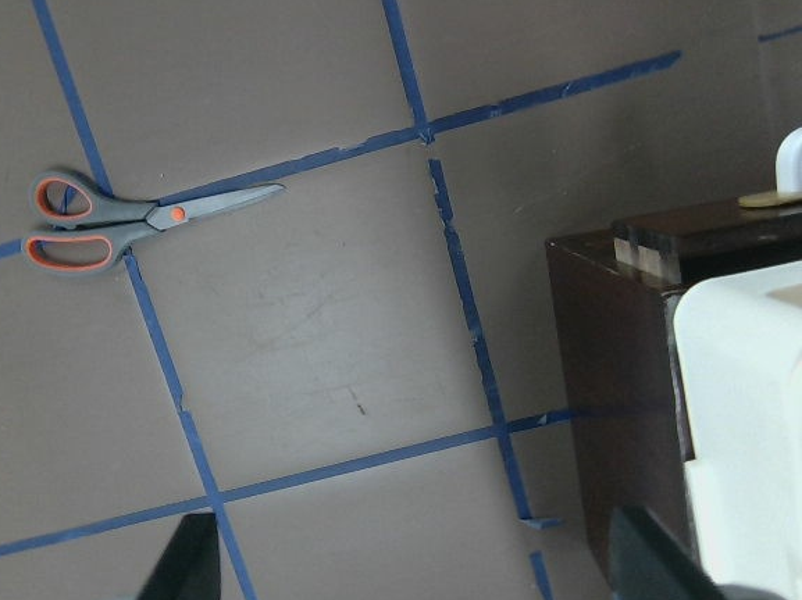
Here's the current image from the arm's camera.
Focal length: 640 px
Which way — left or right — should the gripper slide to avoid the scissors? -> Right.
Given a maximum fingertip travel of 20 centimeters, is the handle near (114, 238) out of reach of the gripper? -> Yep.
